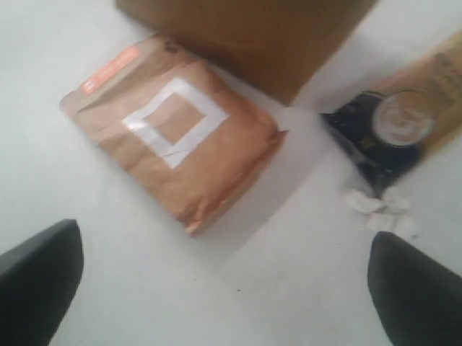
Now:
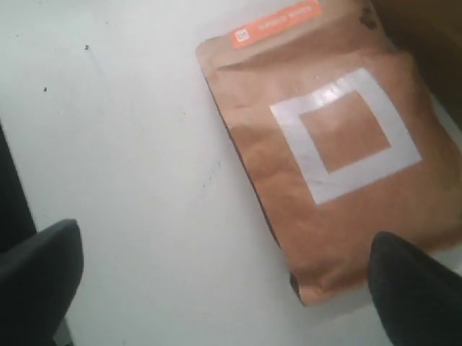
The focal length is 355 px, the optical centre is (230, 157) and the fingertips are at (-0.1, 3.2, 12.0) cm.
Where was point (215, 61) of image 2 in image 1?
[75, 107]
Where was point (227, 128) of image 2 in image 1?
[98, 146]
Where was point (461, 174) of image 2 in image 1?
[257, 116]
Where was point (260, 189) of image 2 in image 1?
[134, 175]
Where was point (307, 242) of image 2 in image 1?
[176, 195]
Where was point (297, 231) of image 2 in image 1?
[167, 191]
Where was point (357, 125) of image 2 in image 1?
[181, 111]
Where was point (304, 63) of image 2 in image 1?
[137, 88]
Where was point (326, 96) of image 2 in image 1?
[157, 102]
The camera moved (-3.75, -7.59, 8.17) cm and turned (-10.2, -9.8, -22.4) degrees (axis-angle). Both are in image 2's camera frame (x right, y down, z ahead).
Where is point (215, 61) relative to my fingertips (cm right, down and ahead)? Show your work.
In image 1: (75, 107)
Lens distortion: small
With the camera's turn undone = (75, 107) rotated by (10.2, 9.8, 22.4) degrees = (178, 1)
Shift in y = 1 - 61 = -60 px
Pixels from centre = 1 - 157 = -156 px
Depth = (focal length * move down - pixels from centre * move ahead) / shift = (355 * (-7.59) - (-156) * 8.17) / (-60) = (-2694.45 - (-1274.52)) / (-60) = -1419.93 / (-60) = 23.7 cm
Right of the camera = (x - centre x) * depth / focal length = (215 - 230) * 23.7 / 355 = -1.0 cm
Down from the camera = (y - centre y) * depth / focal length = (61 - 157) * 23.7 / 355 = -6.4 cm
Offset = (right, down, depth) - fingertips = (-1.0, -6.4, 23.7) - (-0.1, 3.2, 12.0) = (-0.9, -9.6, 11.7) cm
Would closing now pinch that exact spot? no
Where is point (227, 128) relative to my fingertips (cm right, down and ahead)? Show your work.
In image 1: (98, 146)
Lens distortion: small
With the camera's turn undone = (98, 146) rotated by (10.2, 9.8, 22.4) degrees = (185, 47)
Shift in y = 47 - 128 = -81 px
Pixels from centre = 47 - 157 = -110 px
Depth = (focal length * move down - pixels from centre * move ahead) / shift = (355 * (-7.59) - (-110) * 8.17) / (-81) = (-2694.45 - (-898.7)) / (-81) = -1795.75 / (-81) = 22.2 cm
Right of the camera = (x - centre x) * depth / focal length = (227 - 230) * 22.2 / 355 = -0.2 cm
Down from the camera = (y - centre y) * depth / focal length = (128 - 157) * 22.2 / 355 = -1.8 cm
Offset = (right, down, depth) - fingertips = (-0.2, -1.8, 22.2) - (-0.1, 3.2, 12.0) = (-0.1, -5.0, 10.2) cm
Would closing now pinch that exact spot? no
